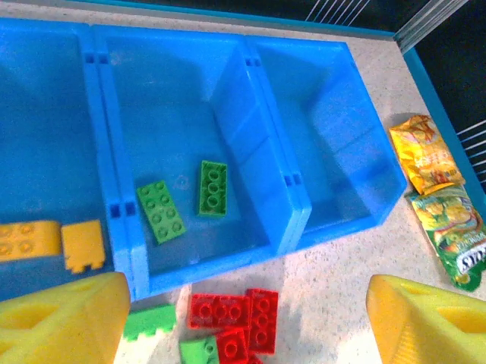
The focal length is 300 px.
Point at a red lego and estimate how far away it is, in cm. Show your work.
Position in the image: (263, 299)
Edge pixels: (251, 321), (276, 321)
Span in pixels = 276 - 251 = 25 px
Physical span ~ 2.8 cm
Distance = focal length * physical span / span in pixels = 300 * 2.8 / 25 = 33.6 cm
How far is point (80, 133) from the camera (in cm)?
33.0
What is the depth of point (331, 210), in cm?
42.3
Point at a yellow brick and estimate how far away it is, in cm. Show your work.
Position in the image: (81, 238)
Edge pixels: (79, 223), (86, 266)
Span in pixels = sqrt((86 - 79)**2 + (266 - 223)**2) = 44 px
Physical span ~ 4.0 cm
Distance = focal length * physical span / span in pixels = 300 * 4.0 / 44 = 27.3 cm
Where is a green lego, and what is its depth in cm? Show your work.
Position in the image: (156, 200)
Edge pixels: (149, 184), (172, 237)
Span in pixels = sqrt((172 - 149)**2 + (237 - 184)**2) = 58 px
Physical span ~ 6.2 cm
Distance = focal length * physical span / span in pixels = 300 * 6.2 / 58 = 32.1 cm
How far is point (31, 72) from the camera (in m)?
0.276
